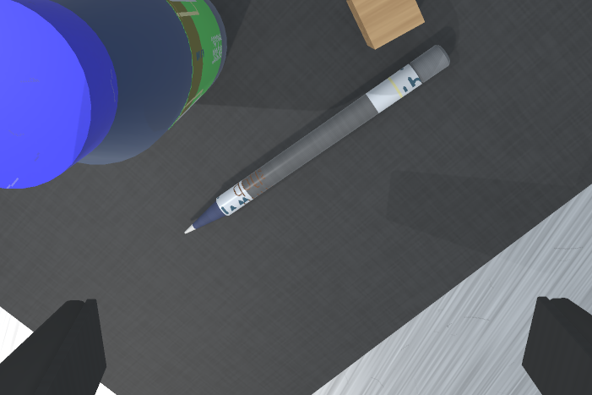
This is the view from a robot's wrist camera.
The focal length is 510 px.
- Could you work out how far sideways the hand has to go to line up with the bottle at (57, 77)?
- My estimate is 42 millimetres left.
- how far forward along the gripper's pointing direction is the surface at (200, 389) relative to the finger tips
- It's 108 millimetres.
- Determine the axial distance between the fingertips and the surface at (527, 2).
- The surface at (527, 2) is 107 millimetres ahead.
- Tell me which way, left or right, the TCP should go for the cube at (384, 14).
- Right, no doubt.
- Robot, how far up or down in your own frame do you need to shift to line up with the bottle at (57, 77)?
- Roughly 50 millimetres up.
